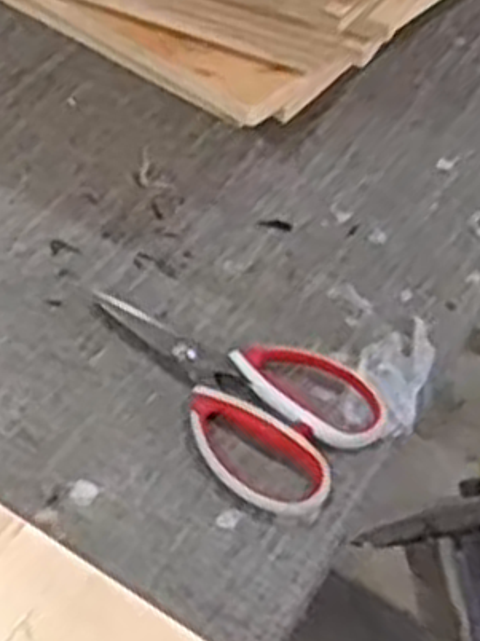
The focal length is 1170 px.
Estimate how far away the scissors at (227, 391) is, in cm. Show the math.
Opposite edges: (103, 314), (379, 391)
Actual span across the view ≈ 16.5 cm
Apparent span = √((379 − 103)² + (391 − 314)²) = 287 px
Depth = focal length × actual span ÷ apparent span = 1170 × 16.5 ÷ 287 = 67.3 cm
